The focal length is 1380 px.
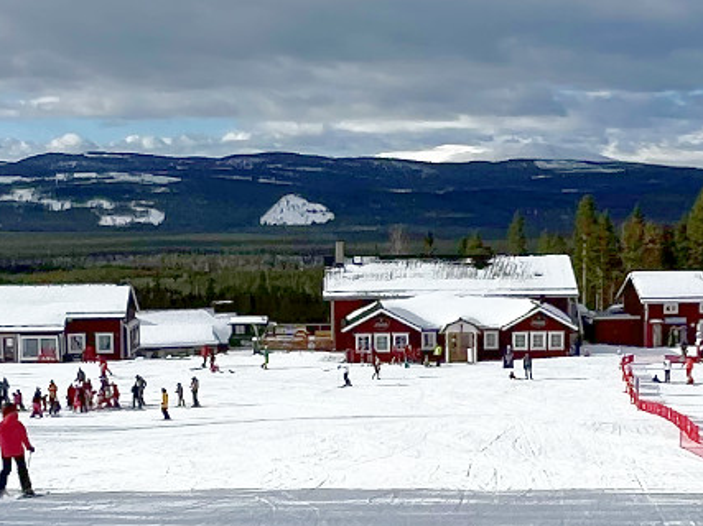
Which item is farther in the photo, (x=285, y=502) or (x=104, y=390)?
(x=104, y=390)

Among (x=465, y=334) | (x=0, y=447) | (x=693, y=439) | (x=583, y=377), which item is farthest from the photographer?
(x=465, y=334)

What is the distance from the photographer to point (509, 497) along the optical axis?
17.1m

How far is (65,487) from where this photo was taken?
16.7 metres

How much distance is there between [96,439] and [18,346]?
31.7m

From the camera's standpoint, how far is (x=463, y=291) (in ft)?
200

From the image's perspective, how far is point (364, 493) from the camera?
16.9m

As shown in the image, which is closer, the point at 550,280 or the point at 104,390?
the point at 104,390

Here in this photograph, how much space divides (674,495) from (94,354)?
41630mm

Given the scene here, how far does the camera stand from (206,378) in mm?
43702

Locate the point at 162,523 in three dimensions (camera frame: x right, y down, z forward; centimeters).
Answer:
(-192, 264, 1379)

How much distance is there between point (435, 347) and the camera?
5345 cm

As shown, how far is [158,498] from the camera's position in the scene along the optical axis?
15.9 meters

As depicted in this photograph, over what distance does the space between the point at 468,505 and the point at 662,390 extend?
24.5m

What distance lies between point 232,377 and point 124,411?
11714mm

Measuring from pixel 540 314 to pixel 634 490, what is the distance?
37.1m

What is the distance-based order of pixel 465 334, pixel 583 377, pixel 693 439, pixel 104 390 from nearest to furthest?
pixel 693 439 < pixel 104 390 < pixel 583 377 < pixel 465 334

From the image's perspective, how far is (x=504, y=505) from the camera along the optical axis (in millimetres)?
16190

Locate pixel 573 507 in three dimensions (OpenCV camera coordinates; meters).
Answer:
(2.51, 2.80, 16.14)

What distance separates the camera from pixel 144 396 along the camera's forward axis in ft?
118

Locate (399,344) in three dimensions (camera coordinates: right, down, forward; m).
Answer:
(1.79, 3.21, 54.68)

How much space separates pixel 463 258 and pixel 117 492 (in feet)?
167
